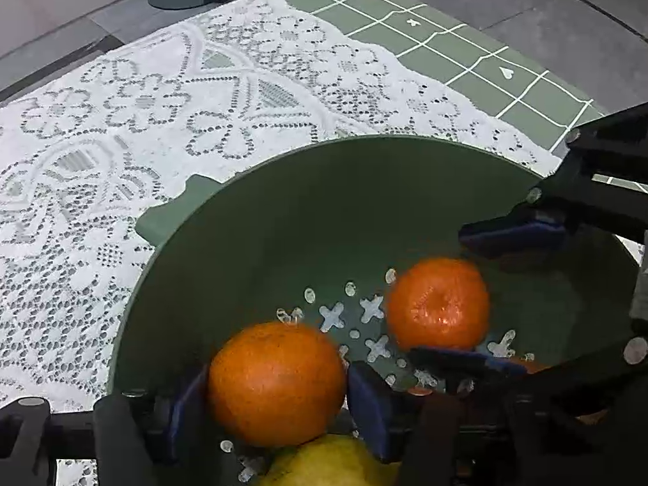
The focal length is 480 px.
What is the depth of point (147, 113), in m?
0.320
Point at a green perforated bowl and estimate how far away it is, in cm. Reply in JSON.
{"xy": [274, 215], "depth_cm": 18.4}
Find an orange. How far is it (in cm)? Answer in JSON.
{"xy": [274, 381], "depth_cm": 13.4}
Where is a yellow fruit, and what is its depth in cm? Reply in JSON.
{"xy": [326, 471], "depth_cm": 13.3}
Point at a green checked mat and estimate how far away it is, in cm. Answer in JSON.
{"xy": [434, 37], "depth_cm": 38.4}
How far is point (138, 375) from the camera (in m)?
0.138
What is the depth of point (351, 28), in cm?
38.6
